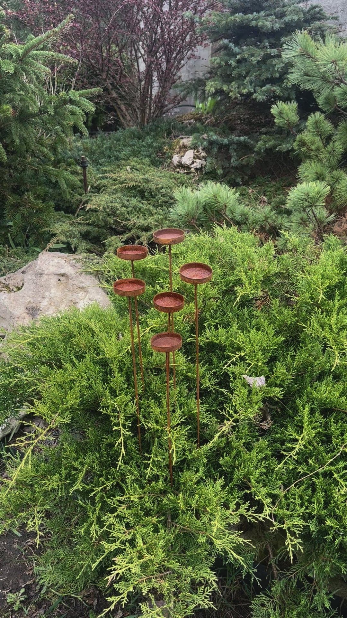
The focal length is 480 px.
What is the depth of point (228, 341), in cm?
141.9
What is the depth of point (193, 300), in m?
1.58
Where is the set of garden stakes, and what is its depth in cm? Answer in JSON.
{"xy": [165, 307], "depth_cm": 105.7}
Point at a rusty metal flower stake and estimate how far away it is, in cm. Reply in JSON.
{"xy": [196, 278], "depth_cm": 111.1}
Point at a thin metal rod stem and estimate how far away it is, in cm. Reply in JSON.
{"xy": [197, 366], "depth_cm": 123.9}
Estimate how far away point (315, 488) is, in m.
1.24
